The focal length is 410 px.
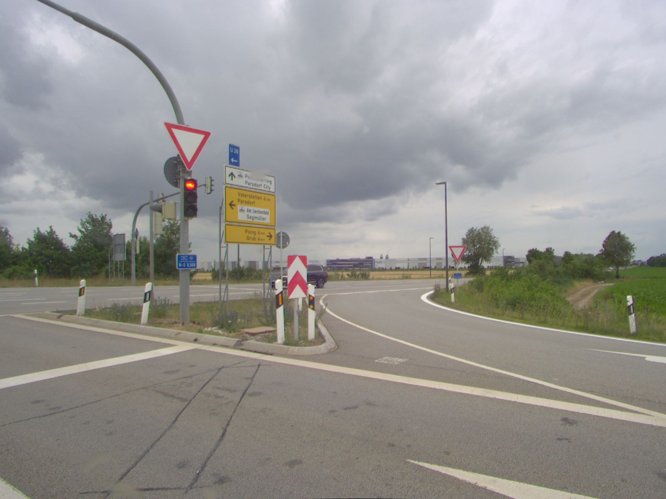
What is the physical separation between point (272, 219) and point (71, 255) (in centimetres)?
3476

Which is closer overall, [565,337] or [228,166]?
[565,337]

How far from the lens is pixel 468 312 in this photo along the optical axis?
52.3 ft

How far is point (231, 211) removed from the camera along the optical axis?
12.7 metres

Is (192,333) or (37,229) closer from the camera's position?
(192,333)

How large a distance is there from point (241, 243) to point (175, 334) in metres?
6.81

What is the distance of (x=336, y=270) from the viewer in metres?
58.7

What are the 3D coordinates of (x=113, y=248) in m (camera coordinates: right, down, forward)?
(-20.85, -0.08, 40.42)

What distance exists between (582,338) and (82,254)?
140 ft

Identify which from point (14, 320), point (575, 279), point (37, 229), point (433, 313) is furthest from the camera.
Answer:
point (575, 279)

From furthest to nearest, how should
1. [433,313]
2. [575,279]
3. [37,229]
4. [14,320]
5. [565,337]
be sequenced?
[575,279] → [37,229] → [433,313] → [14,320] → [565,337]

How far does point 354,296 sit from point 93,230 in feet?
107

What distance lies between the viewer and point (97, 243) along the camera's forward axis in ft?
137

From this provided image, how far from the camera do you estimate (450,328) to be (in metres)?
10.3

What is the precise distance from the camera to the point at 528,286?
2206cm

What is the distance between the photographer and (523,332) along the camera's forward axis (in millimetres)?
10191

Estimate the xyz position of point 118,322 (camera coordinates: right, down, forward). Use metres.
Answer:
(-5.02, 1.67, 9.91)

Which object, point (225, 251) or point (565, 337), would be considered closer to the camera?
point (565, 337)

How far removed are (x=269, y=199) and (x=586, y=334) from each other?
33.3 ft

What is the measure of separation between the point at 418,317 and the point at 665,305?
22.7 meters

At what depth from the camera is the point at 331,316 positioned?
40.7 ft

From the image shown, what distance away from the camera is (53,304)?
15.4 metres

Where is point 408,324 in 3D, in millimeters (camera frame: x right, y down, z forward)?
(2033, 1946, 10812)
